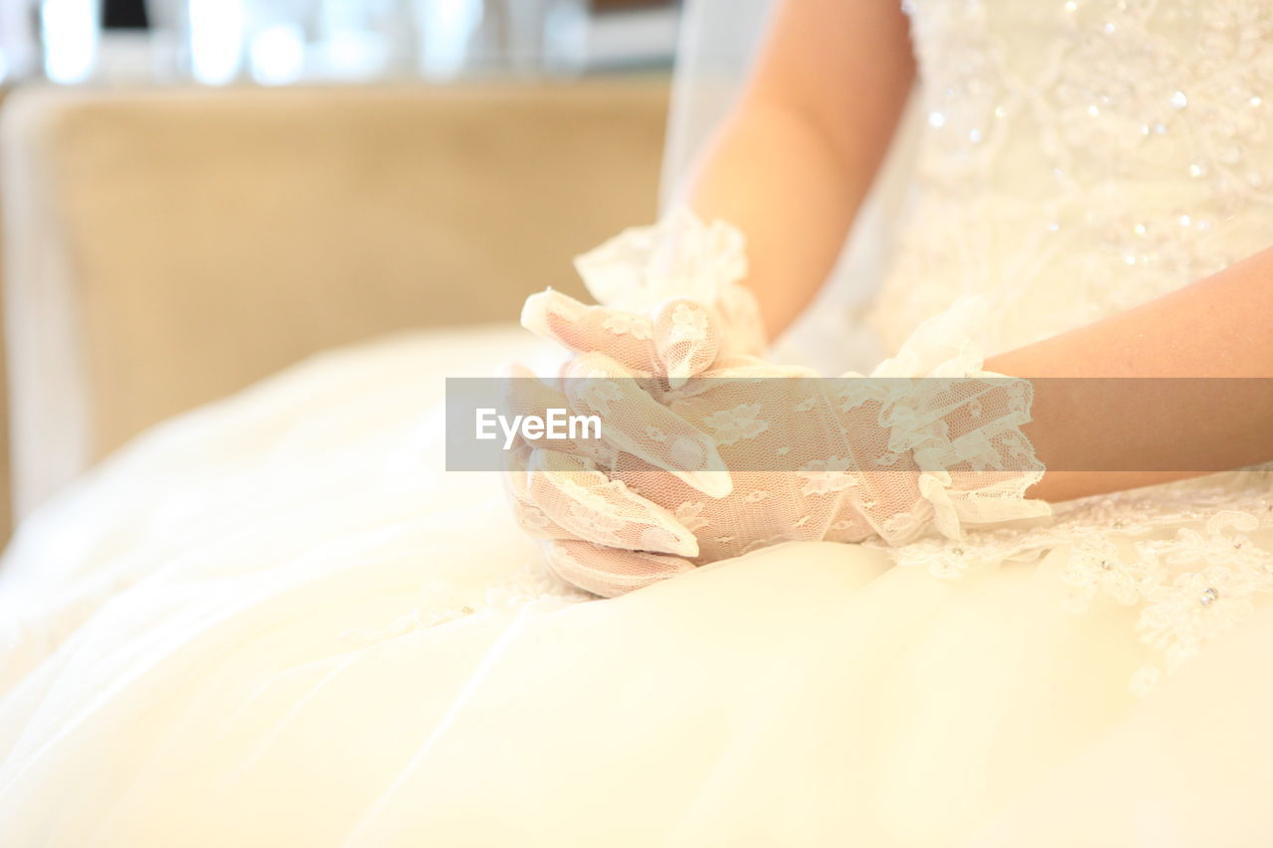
Input: Distance between the white lace glove @ [769, 463] and the tulle glove cuff @ [953, 433] please
I need it in cm. Use a full sentence.
Output: Going straight from the white lace glove @ [769, 463] to the tulle glove cuff @ [953, 433] covers 6.6 cm.
